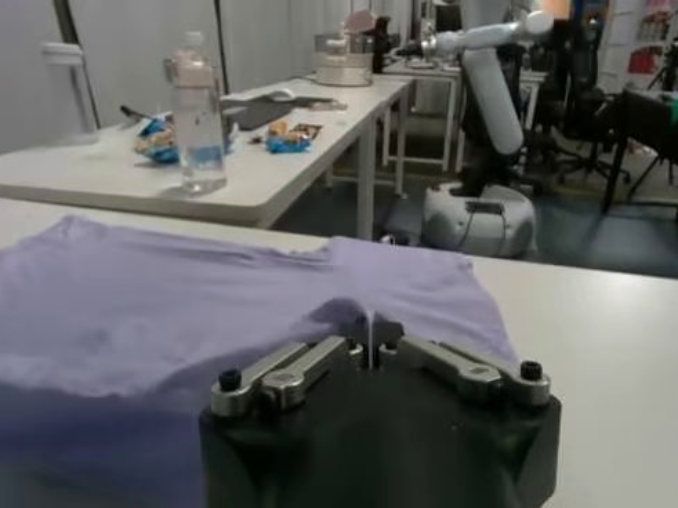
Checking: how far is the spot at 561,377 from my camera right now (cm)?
35
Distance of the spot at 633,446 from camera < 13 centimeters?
no
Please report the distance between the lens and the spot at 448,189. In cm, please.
237
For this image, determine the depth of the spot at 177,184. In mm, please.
777
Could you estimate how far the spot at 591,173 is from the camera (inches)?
140
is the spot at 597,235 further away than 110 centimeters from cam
yes
